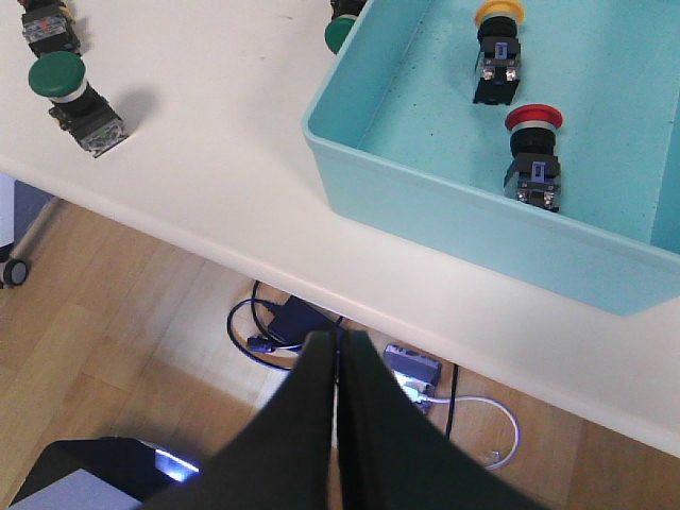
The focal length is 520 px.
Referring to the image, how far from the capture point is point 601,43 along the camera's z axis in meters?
0.444

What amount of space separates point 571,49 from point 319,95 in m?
0.259

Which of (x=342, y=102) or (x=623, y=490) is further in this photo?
(x=623, y=490)

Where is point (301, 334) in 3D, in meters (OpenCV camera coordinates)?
(-0.074, 0.190, 1.086)

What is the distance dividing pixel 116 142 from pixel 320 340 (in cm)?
37.0

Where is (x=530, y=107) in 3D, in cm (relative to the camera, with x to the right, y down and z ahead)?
(13.4, -9.3, 36.4)

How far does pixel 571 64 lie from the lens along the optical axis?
0.436 m

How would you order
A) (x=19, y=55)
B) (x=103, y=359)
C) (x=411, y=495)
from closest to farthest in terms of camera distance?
(x=411, y=495)
(x=19, y=55)
(x=103, y=359)

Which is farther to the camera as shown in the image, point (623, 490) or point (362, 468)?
point (623, 490)

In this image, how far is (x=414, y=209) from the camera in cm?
32.4

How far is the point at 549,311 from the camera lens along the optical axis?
350mm

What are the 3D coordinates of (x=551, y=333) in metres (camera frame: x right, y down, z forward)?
(0.141, 0.059, 0.344)

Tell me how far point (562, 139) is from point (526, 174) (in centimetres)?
8.1

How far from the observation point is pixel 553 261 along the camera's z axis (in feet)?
1.019

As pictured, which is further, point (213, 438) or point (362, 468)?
point (213, 438)

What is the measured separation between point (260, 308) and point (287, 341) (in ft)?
0.372

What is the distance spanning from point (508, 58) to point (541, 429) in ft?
2.786

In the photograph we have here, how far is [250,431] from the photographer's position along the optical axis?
2.92 inches

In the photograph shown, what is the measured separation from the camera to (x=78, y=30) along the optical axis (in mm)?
479

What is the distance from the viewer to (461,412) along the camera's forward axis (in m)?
1.039

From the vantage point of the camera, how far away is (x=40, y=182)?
415 millimetres

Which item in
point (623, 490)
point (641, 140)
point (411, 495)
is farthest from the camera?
point (623, 490)

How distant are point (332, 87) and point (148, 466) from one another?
80.7 cm
